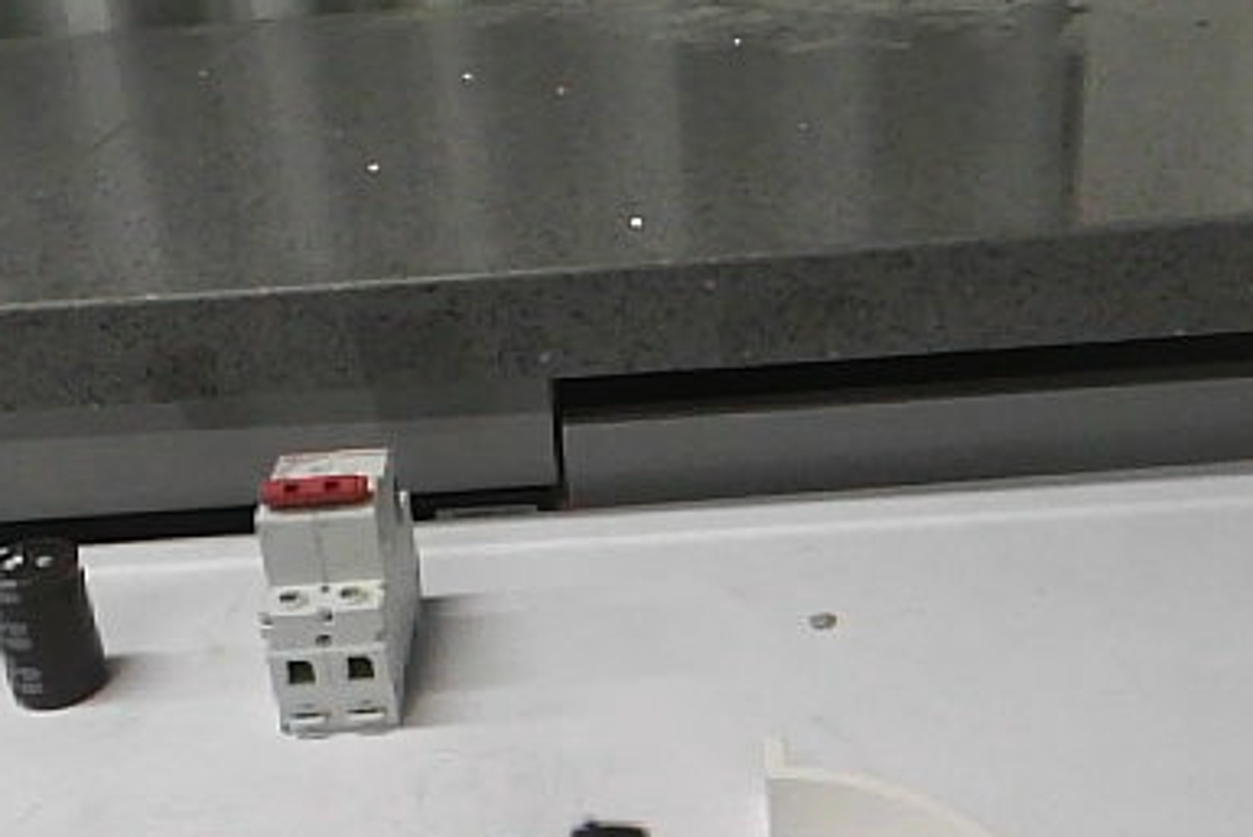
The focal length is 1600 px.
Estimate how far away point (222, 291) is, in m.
0.549
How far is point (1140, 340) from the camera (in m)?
0.573
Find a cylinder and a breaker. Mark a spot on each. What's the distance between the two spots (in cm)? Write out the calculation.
Cylinder: at (37, 607), depth ≈ 48.9 cm
Breaker: at (336, 512), depth ≈ 46.2 cm
Offset across the image ≈ 9.9 cm
Depth offset = 48.9 - 46.2 = 2.7 cm
Straight-line distance = √(offset across the image² + depth offset²) = √(9.9² + 2.7²) = 10.3 cm
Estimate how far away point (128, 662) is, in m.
0.527
